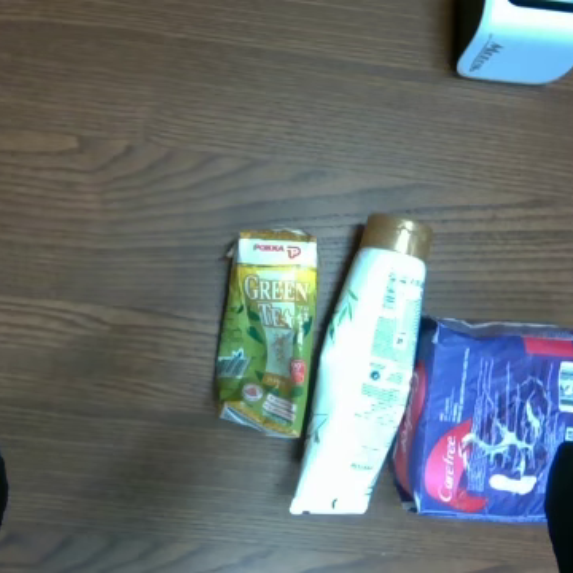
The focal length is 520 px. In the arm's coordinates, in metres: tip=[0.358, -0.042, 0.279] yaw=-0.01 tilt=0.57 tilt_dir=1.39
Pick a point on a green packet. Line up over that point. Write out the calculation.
Green packet: at (268, 335)
Going straight down, the gripper lands at: (223, 377)
Gap right in the picture ≈ 0.029 m
Gap up in the picture ≈ 0.028 m
Picture right, in the arm's axes = (cos(yaw), sin(yaw)) = (cos(-0.01), sin(-0.01)) = (1.000, -0.010)
Picture up, in the arm's axes = (-sin(yaw), cos(yaw)) = (0.010, 1.000)
Move = gap right × picture right + gap up × picture up = 0.029 × (1.000, -0.010) + 0.028 × (0.010, 1.000) = (0.029, 0.028) m
Target = tip + move = (0.358, -0.042) + (0.029, 0.028) = (0.387, -0.014) m
Distance to move = √(0.029² + 0.028²) = 0.040 m
Lined up before the move (within 0.02 m)? 0.040 ≥ 0.02, so no
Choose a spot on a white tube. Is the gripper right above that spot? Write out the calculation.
White tube: at (366, 360)
Going straight down, the gripper lands at: (223, 377)
Gap right in the picture ≈ 0.098 m
Gap up in the picture ≈ 0.012 m
Picture right, in the arm's axes = (cos(yaw), sin(yaw)) = (cos(-0.01), sin(-0.01)) = (1.000, -0.010)
Picture up, in the arm's axes = (-sin(yaw), cos(yaw)) = (0.010, 1.000)
Move = gap right × picture right + gap up × picture up = 0.098 × (1.000, -0.010) + 0.012 × (0.010, 1.000) = (0.098, 0.011) m
Target = tip + move = (0.358, -0.042) + (0.098, 0.011) = (0.456, -0.031) m
Distance to move = √(0.098² + 0.011²) = 0.099 m
Lined up (within 0.02 m)? 0.099 ≥ 0.02, so no
